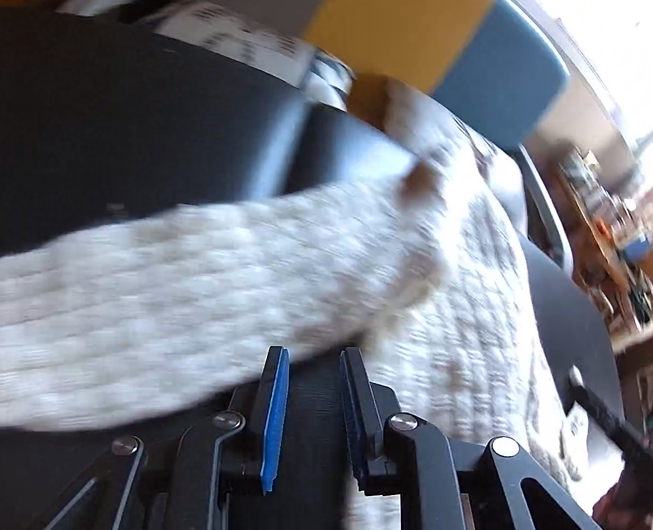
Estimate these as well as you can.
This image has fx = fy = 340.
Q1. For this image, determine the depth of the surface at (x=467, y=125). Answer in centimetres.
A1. 83.8 centimetres

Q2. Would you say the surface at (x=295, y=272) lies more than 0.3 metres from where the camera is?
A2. no

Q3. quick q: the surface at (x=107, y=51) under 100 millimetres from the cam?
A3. no

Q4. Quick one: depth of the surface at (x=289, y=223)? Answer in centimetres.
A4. 20.9 centimetres

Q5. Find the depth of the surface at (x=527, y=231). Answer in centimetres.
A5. 80.7 centimetres

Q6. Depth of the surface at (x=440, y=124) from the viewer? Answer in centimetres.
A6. 69.6 centimetres

